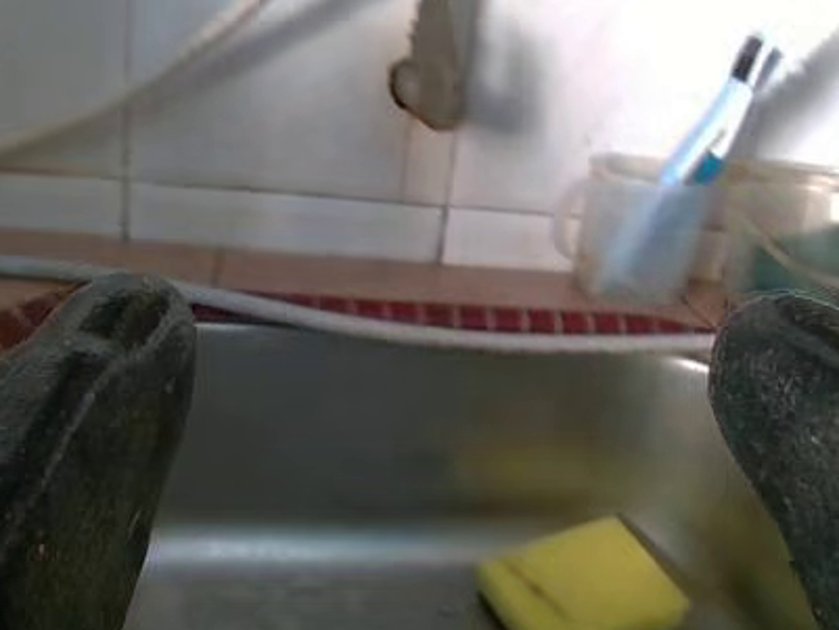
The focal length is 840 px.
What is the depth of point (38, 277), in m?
0.426
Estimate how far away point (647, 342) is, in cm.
46.0
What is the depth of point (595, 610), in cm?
44.4
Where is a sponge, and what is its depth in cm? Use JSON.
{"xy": [584, 591], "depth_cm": 45.3}
